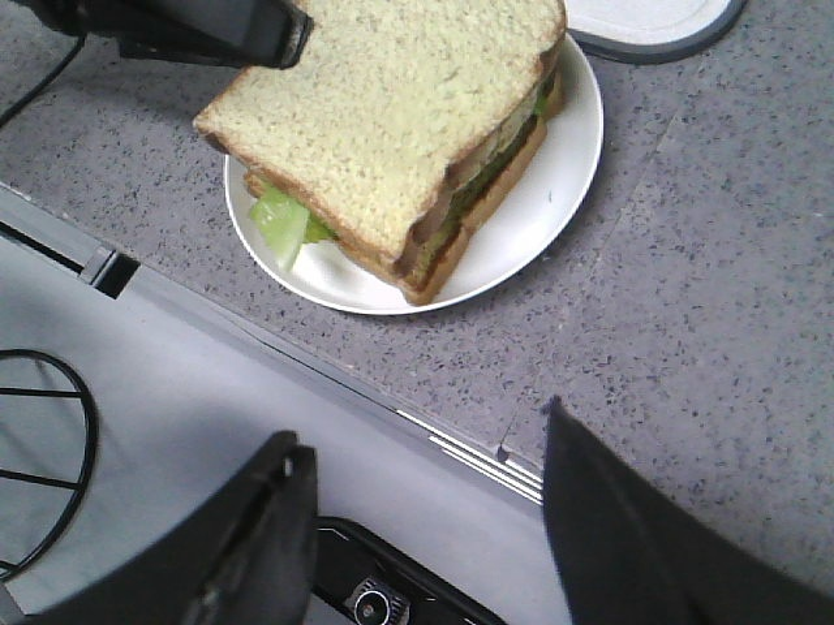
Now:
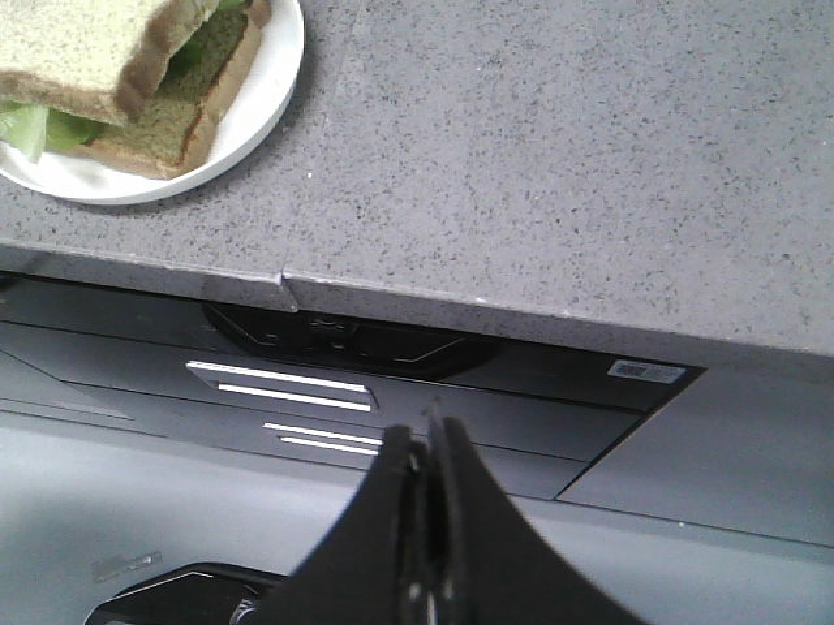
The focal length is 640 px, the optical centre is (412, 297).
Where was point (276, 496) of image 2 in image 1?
[423, 480]
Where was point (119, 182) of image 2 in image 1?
[355, 279]
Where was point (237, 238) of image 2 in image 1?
[461, 384]
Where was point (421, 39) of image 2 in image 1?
[747, 176]
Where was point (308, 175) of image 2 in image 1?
[558, 326]
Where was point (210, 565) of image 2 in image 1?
[349, 523]
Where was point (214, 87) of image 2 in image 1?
[480, 201]
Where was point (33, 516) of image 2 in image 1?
[216, 422]
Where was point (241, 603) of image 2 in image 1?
[367, 580]
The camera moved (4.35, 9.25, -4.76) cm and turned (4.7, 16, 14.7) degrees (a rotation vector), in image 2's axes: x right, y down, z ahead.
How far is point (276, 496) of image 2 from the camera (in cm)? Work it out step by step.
Match in image 1: (423, 480)
Lens distortion: small
With the camera's turn undone = (423, 480) rotated by (-4.7, -16, -14.7) degrees = (297, 558)
Shift in y = 558 - 496 = 62 px
Pixels from centre = 558 - 297 = 261 px
Depth = (focal length × move down - pixels from centre × move ahead) / shift = (640 × 9.25 - 261 × (-4.76)) / 62 = (5920 - (-1242.36)) / 62 = 7162.36 / 62 = 115.5 cm
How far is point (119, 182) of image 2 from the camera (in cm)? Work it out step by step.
Match in image 1: (355, 279)
Lens distortion: small
With the camera's turn undone = (355, 279) rotated by (-4.7, -16, -14.7) degrees = (171, 372)
Shift in y = 372 - 182 = 190 px
Pixels from centre = 372 - 297 = 75 px
Depth = (focal length × move down - pixels from centre × move ahead) / shift = (640 × 9.25 - 75 × (-4.76)) / 190 = (5920 - (-357)) / 190 = 6277 / 190 = 33.0 cm
